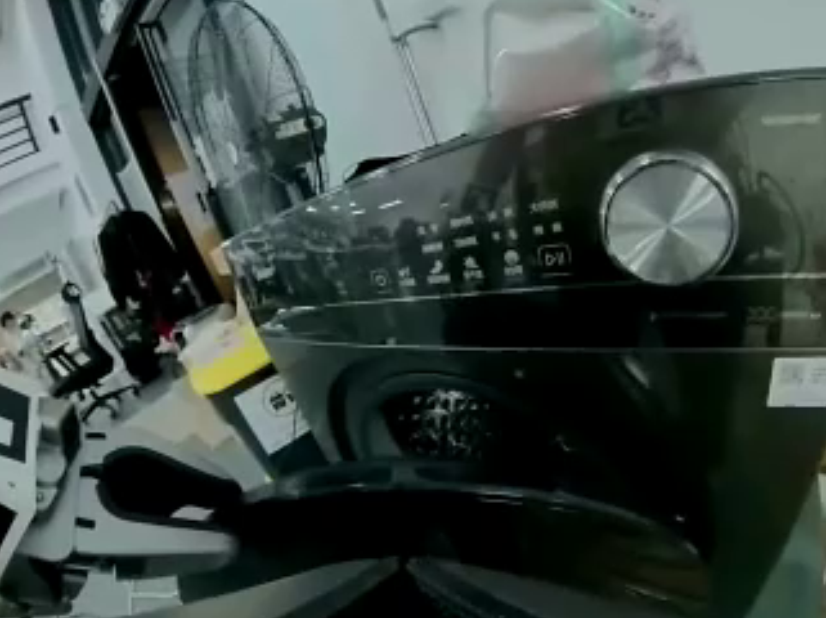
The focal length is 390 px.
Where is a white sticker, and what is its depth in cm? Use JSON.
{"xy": [268, 405], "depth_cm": 105.7}
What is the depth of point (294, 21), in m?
1.003
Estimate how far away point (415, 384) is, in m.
0.355
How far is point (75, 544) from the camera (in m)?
0.153
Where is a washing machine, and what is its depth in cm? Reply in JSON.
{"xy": [587, 323], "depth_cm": 22.0}
